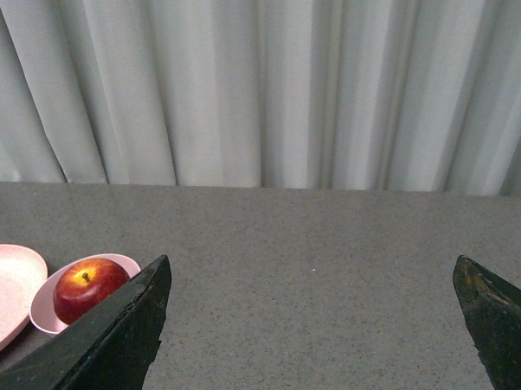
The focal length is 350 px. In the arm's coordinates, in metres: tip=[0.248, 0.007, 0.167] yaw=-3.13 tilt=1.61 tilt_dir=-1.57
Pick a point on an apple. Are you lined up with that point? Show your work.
Apple: pixel (93, 278)
Spot straight below the gripper: below the image
Offset right in the image ≈ -0.214 m
Offset up in the image ≈ 0.207 m
Image right, in the arm's axes = (cos(yaw), sin(yaw)) = (cos(-3.13), sin(-3.13)) = (-1.000, -0.012)
Image up, in the arm's axes = (-sin(yaw), cos(yaw)) = (0.012, -1.000)
Move = offset right × image right + offset up × image up = -0.214 × (-1.000, -0.012) + 0.207 × (0.012, -1.000) = (0.216, -0.204) m
New position = tip + move = (0.248, 0.007) + (0.216, -0.204) = (0.464, -0.197) m
Distance to move = √(0.216² + (-0.204)²) = 0.297 m
Lined up (within 0.02 m)? 0.297 ≥ 0.02, so no
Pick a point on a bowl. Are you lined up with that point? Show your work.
Bowl: pixel (43, 316)
Spot straight below the gripper: below the image
Offset right in the image ≈ -0.285 m
Offset up in the image ≈ 0.202 m
Image right, in the arm's axes = (cos(yaw), sin(yaw)) = (cos(-3.13), sin(-3.13)) = (-1.000, -0.012)
Image up, in the arm's axes = (-sin(yaw), cos(yaw)) = (0.012, -1.000)
Move = offset right × image right + offset up × image up = -0.285 × (-1.000, -0.012) + 0.202 × (0.012, -1.000) = (0.287, -0.199) m
New position = tip + move = (0.248, 0.007) + (0.287, -0.199) = (0.535, -0.192) m
Distance to move = √(0.287² + (-0.199)²) = 0.349 m
Lined up (within 0.02 m)? 0.349 ≥ 0.02, so no
